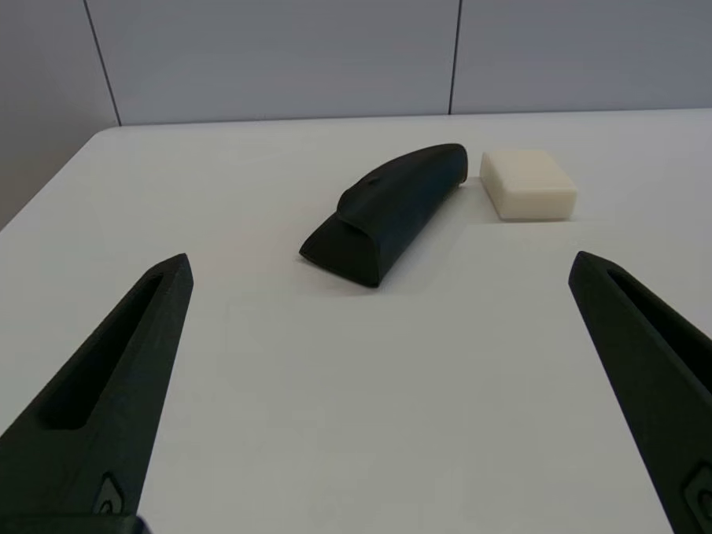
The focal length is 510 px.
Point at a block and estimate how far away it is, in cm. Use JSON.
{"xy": [525, 182], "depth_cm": 40.8}
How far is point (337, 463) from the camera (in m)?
0.24
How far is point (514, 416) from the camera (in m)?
0.26
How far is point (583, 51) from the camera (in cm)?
58.1
